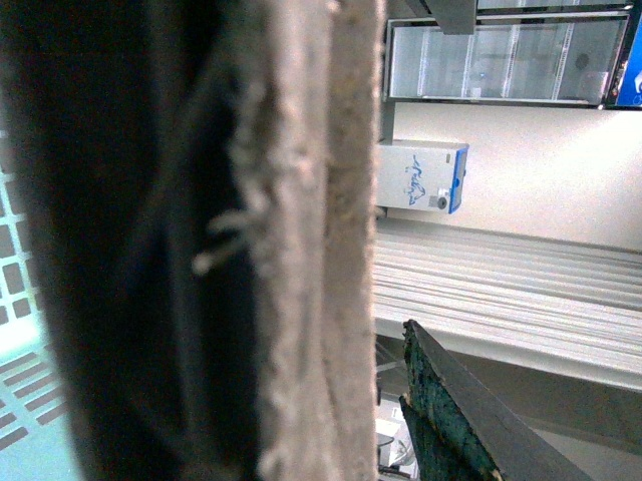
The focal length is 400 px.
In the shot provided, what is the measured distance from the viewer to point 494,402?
0.239ft

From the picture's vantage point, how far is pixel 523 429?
6.8 cm

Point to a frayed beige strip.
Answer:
[302, 242]

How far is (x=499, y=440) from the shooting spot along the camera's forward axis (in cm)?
6.4

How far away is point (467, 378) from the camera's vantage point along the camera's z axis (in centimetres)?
7.9
